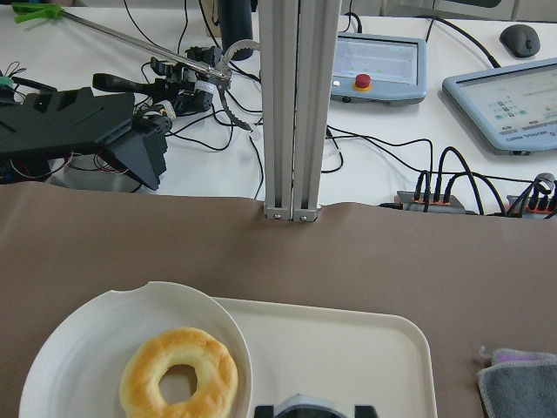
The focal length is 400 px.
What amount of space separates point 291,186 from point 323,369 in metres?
0.197

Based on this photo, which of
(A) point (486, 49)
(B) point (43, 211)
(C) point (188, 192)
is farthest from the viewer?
(A) point (486, 49)

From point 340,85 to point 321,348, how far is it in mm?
542

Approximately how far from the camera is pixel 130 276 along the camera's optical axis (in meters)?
0.464

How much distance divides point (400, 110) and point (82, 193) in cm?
59.1

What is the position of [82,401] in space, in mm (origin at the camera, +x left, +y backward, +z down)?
(182, -370, 179)

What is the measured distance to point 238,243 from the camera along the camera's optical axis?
0.490 m

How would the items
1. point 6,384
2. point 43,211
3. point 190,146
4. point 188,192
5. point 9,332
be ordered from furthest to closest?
1. point 190,146
2. point 188,192
3. point 43,211
4. point 9,332
5. point 6,384

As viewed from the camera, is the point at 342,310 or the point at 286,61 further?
the point at 342,310

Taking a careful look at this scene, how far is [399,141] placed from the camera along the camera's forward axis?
2.437ft

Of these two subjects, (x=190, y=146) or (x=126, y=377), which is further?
(x=190, y=146)

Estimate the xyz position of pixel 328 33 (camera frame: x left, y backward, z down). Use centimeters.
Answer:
(-3.8, -31.4, -13.6)

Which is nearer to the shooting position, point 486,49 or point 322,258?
point 322,258

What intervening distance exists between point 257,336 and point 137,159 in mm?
336

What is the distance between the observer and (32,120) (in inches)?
23.58

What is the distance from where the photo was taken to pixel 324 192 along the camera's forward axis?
26.48 inches

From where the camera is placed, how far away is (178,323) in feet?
1.370

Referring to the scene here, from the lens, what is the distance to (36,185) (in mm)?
545

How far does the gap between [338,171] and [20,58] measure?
0.780 meters

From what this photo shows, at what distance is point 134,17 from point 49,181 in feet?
1.773

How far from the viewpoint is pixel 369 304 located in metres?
0.442

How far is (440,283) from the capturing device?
0.457 meters

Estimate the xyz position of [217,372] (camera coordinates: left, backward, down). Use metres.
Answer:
(0.058, -0.371, 0.152)
